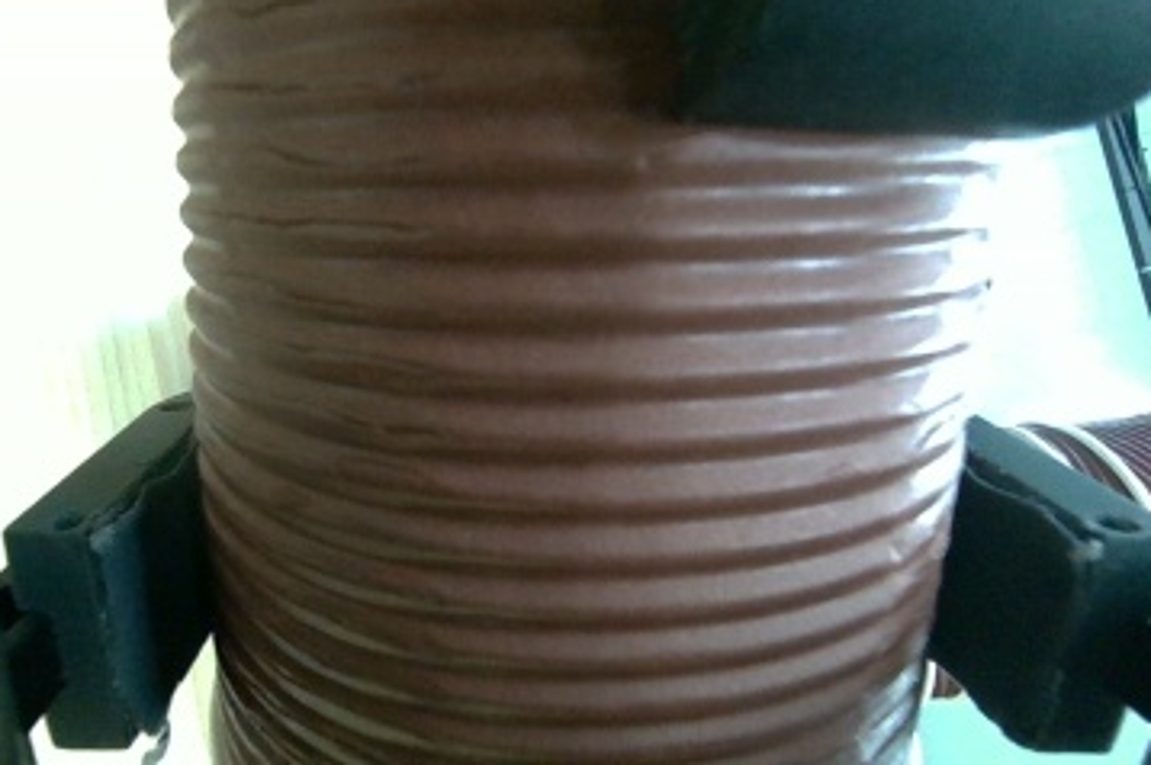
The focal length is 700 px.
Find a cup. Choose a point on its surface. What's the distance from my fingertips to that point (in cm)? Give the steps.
Where the fingertips would meet: pixel (542, 419), depth ≈ 11.2 cm
Cup: pixel (580, 477), depth ≈ 4.7 cm
Ahead = object depth - fingertip depth = 4.7 - 11.2 = -6.5 cm
Right of the fingertips ≈ -0.3 cm
Down from the fingertips ≈ 0.0 cm
Total distance = sqrt(ahead^2 + right^2 + down^2) = sqrt((-6.5)^2 + (-0.3)^2 + 0.0^2) = 6.5 cm
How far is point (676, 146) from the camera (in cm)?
4.3
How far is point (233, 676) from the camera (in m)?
0.070
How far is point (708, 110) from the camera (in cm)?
4.2
